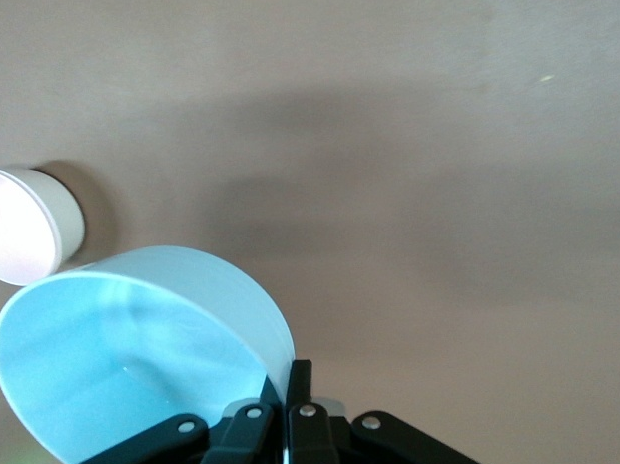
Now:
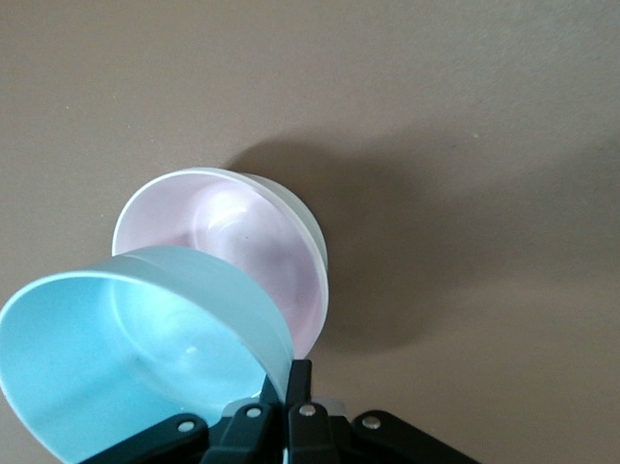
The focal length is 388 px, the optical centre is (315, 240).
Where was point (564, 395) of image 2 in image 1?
hidden
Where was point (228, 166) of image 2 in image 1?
[35, 161]
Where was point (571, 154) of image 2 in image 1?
[191, 221]
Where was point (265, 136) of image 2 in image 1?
[57, 154]
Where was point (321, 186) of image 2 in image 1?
[83, 191]
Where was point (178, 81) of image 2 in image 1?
[12, 104]
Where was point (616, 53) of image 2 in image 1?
[209, 185]
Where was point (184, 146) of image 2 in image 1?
[11, 139]
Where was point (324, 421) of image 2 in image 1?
on the gripper
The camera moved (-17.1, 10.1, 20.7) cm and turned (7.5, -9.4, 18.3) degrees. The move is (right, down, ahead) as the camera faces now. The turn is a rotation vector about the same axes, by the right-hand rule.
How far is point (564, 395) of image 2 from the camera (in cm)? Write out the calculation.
Match in image 1: hidden, so can't triangulate
Estimated depth ≈ 21.8 cm
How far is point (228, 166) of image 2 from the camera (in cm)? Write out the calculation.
Match in image 1: (35, 161)
Lens distortion: small
With the camera's turn undone = (35, 161) rotated by (-7.5, 9.4, -18.3) degrees = (121, 290)
Disparity in y = 290 − 166 = 124 px
Pixels from centre = 290 − 240 = 50 px
Depth = (focal length × move down − pixels from centre × move ahead) ÷ disparity = (388 × 10.1 − 50 × 20.7) ÷ 124 = (3918.8 − 1035) ÷ 124 = 2883.8 ÷ 124 = 23.3 cm
